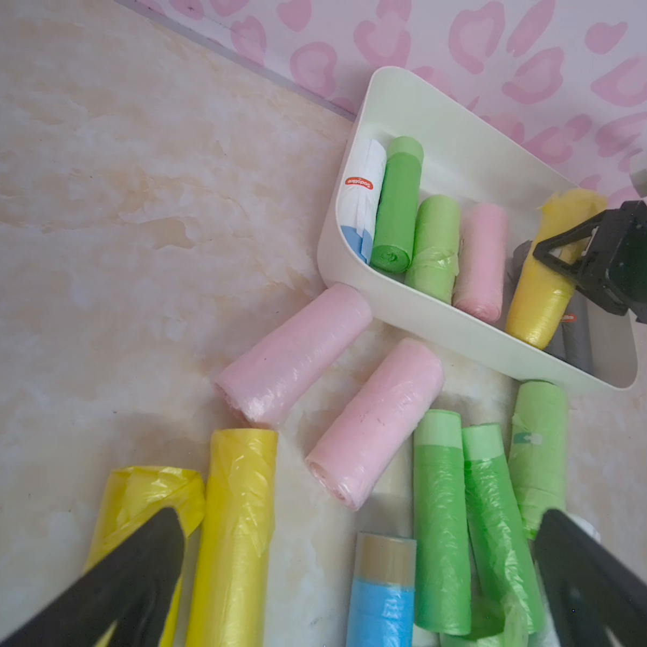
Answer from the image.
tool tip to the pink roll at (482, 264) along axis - 306 mm.
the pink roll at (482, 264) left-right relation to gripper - Right.
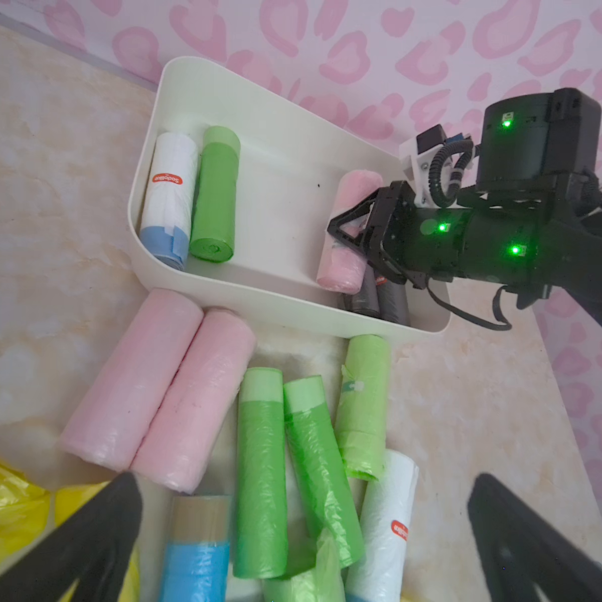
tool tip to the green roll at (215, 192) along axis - 292 mm.
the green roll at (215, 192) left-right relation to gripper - Left.
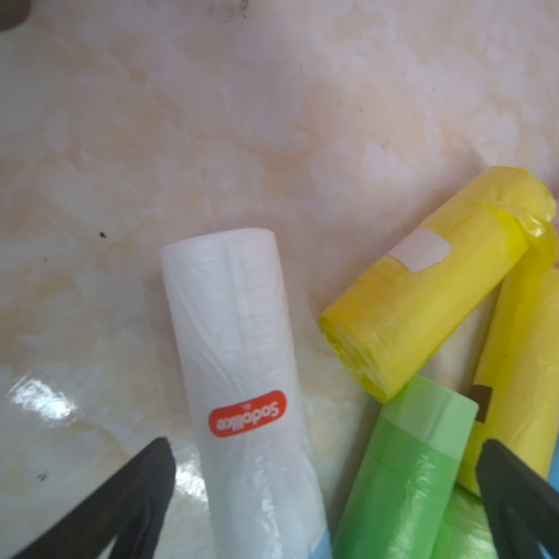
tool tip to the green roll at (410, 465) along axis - 27 mm.
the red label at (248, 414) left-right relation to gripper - Left.
